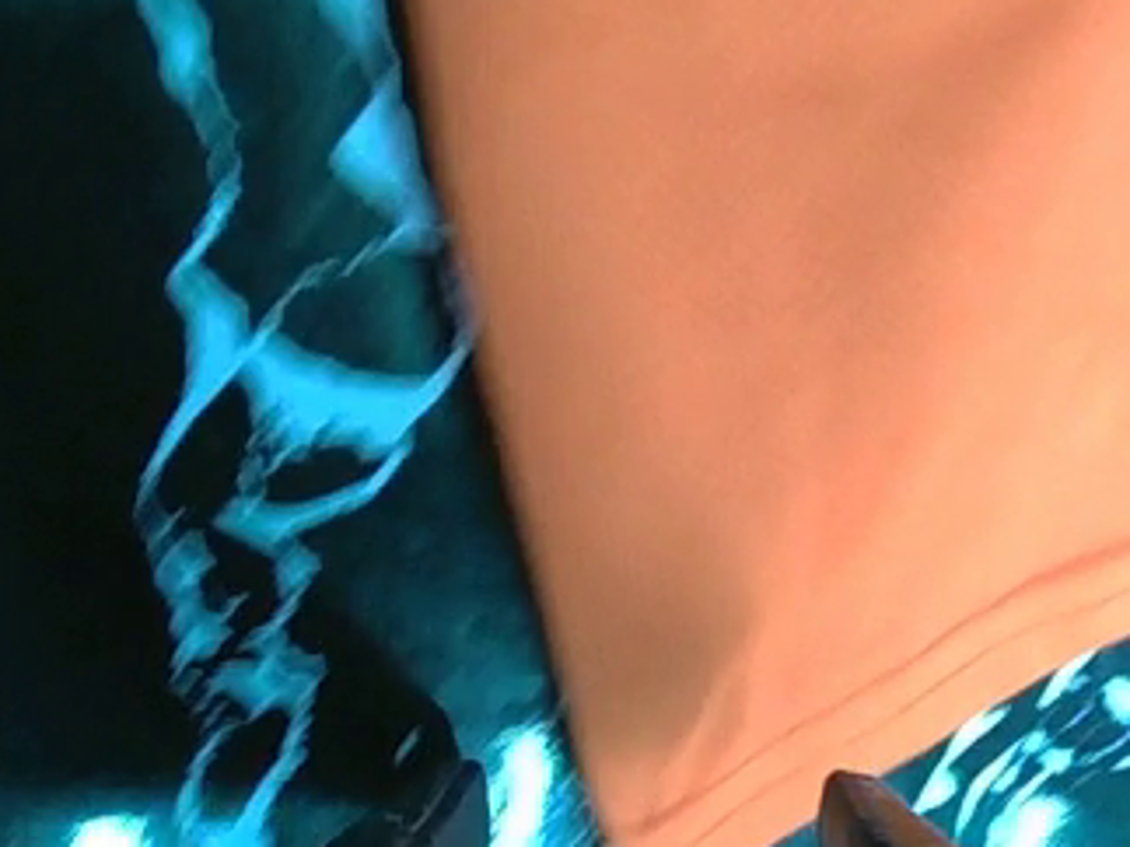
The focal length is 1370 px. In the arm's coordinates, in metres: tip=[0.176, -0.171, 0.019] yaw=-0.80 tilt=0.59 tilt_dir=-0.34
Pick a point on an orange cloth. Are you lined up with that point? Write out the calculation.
Orange cloth: at (1040, 208)
Going straight down, the gripper lands at: (592, 744)
Offset right in the picture ≈ 0.056 m
Offset up in the picture ≈ 0.055 m
Picture right, in the arm's axes = (cos(yaw), sin(yaw)) = (cos(-0.80), sin(-0.80)) = (0.697, -0.717)
Picture up, in the arm's axes = (-sin(yaw), cos(yaw)) = (0.717, 0.697)
Move = offset right * picture right + offset up * picture up = 0.056 * (0.697, -0.717) + 0.055 * (0.717, 0.697) = (0.078, -0.002) m
New position = tip + move = (0.176, -0.171) + (0.078, -0.002) = (0.254, -0.173) m
Distance to move = sqrt(0.078^2 + (-0.002)^2) = 0.078 m
Lined up (within 0.02 m)? 0.078 >= 0.02, so no
